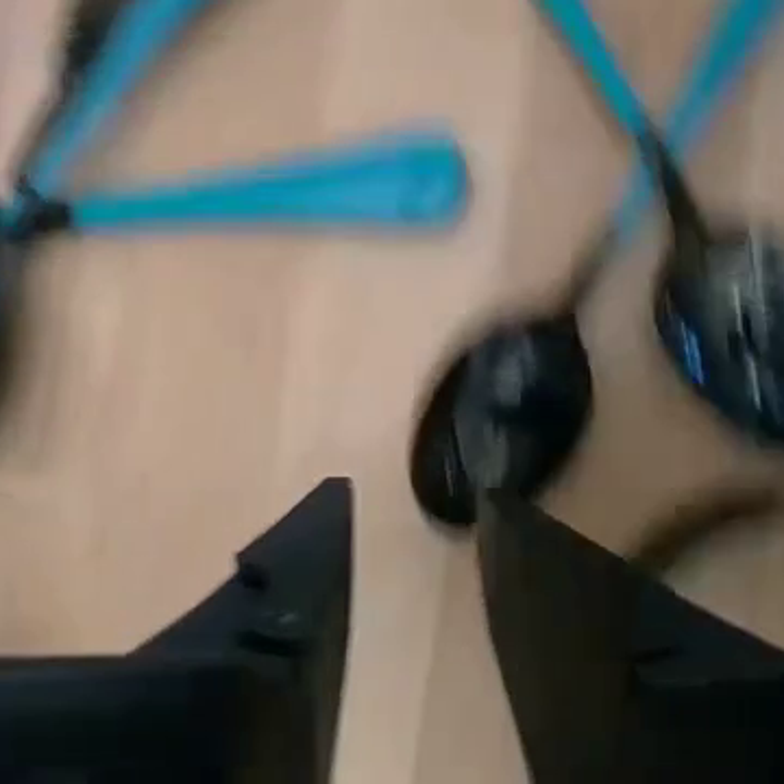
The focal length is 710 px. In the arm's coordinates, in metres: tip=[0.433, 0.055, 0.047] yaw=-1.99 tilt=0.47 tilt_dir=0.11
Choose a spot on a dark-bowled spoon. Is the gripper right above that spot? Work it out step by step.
Dark-bowled spoon: pixel (504, 419)
Spot straight below the gripper: (466, 498)
Gap right in the image ≈ 0.009 m
Gap up in the image ≈ 0.016 m
Image right, in the arm's axes = (cos(yaw), sin(yaw)) = (cos(-1.99), sin(-1.99)) = (-0.407, -0.913)
Image up, in the arm's axes = (-sin(yaw), cos(yaw)) = (0.913, -0.407)
Move = gap right × image right + gap up × image up = 0.009 × (-0.407, -0.913) + 0.016 × (0.913, -0.407) = (0.011, -0.015) m
New position = tip + move = (0.433, 0.055) + (0.011, -0.015) = (0.444, 0.040) m
Distance to move = √(0.011² + (-0.015)²) = 0.019 m
Lined up (within 0.02 m)? 0.019 < 0.02, so yes
